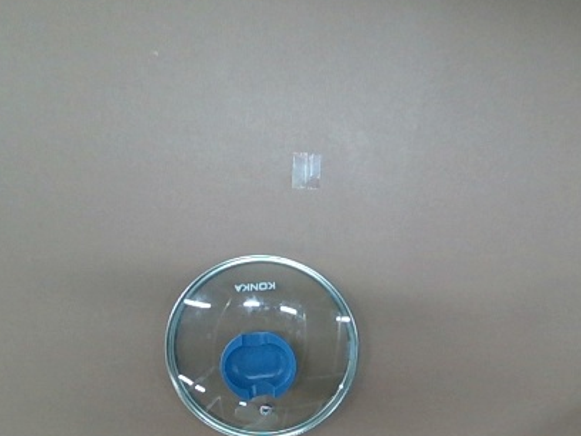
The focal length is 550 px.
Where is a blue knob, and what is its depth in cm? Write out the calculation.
Location: (257, 359)
Opposite edges: (220, 366), (295, 366)
Span in the image = 295 - 220 = 75 px
Actual span ≈ 6.1 cm
Depth = focal length × actual span / span in the image = 550 × 6.1 / 75 = 44.7 cm
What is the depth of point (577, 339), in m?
0.501
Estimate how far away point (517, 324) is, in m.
0.498
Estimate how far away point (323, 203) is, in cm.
48.0
